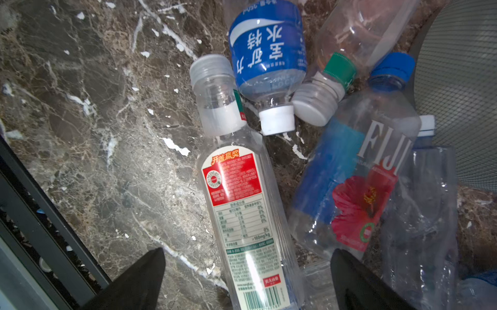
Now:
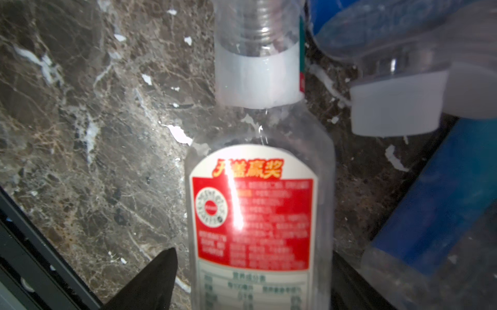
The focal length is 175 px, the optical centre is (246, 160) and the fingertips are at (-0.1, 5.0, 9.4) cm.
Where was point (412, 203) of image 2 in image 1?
[308, 176]
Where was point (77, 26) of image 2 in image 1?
[109, 83]
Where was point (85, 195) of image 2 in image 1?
[103, 187]
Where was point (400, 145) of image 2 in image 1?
[300, 144]
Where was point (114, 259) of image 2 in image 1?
[119, 235]
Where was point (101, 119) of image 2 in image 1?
[119, 135]
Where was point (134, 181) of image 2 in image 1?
[138, 175]
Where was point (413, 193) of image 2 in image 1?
[308, 168]
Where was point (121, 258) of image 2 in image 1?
[125, 233]
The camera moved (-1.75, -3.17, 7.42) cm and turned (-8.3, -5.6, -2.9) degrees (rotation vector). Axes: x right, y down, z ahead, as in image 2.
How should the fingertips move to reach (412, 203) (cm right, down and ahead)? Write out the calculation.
Match in image 1: (308, 176)
Lens distortion: small
With the camera's turn undone = (308, 176) rotated by (8.3, 5.6, 2.9) degrees = (327, 154)
Parallax in x = 327 - 412 = -85 px
Pixels from centre = 327 - 246 = 81 px
Depth = (focal length * move right - pixels from centre * move ahead) / parallax = (175 * (-1.75) - 81 * 7.42) / (-85) = (-306.25 - 601.02) / (-85) = -907.27 / (-85) = 10.7 cm
Right of the camera = (x - centre x) * depth / focal length = (412 - 246) * 10.7 / 175 = 10.1 cm
Down from the camera = (y - centre y) * depth / focal length = (203 - 160) * 10.7 / 175 = 2.6 cm
From the fingertips = (right, down, depth) - fingertips = (10.1, 2.6, 10.7) - (-0.1, 5.0, 9.4) = (10.2, -2.4, 1.3) cm
Between the fingers? no
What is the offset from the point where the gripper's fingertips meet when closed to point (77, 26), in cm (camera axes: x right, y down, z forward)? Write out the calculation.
Match in image 1: (109, 83)
Lens distortion: small
With the camera's turn undone = (109, 83) rotated by (8.3, 5.6, 2.9) degrees = (130, 51)
Parallax in x = 130 - 77 = 53 px
Pixels from centre = 130 - 246 = -116 px
Depth = (focal length * move right - pixels from centre * move ahead) / parallax = (175 * (-1.75) - (-116) * 7.42) / 53 = (-306.25 - (-860.72)) / 53 = 554.47 / 53 = 10.5 cm
Right of the camera ~ -10.2 cm
Down from the camera ~ -7.6 cm
From the fingertips = (right, down, depth) - fingertips = (-10.2, -7.6, 10.5) - (-0.1, 5.0, 9.4) = (-10.1, -12.6, 1.1) cm
Between the fingers? no
